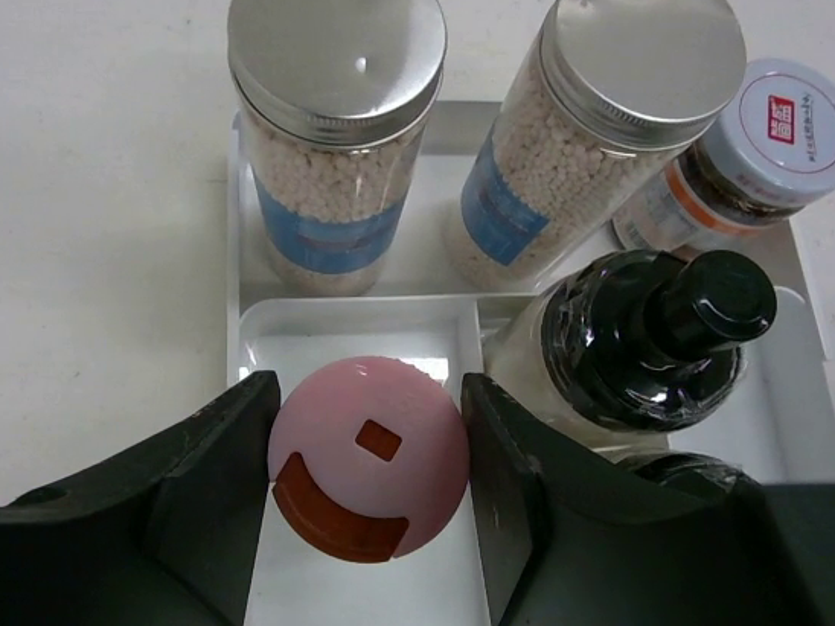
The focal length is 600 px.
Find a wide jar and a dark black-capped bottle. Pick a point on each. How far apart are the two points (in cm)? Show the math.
Wide jar: pixel (634, 64), depth: about 16.2 cm
Dark black-capped bottle: pixel (628, 351), depth: about 17.3 cm
Offset in the image plane: about 7.9 cm
Depth offset = 17.3 - 16.2 = 1.1 cm
Straight-line distance = sqrt(offset in the image plane^2 + depth offset^2) = sqrt(7.9^2 + 1.1^2) = 8.0 cm
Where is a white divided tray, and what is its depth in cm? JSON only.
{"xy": [326, 617], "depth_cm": 25.1}
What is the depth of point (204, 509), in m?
0.094
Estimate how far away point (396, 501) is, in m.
0.128
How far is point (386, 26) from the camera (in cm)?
15.6
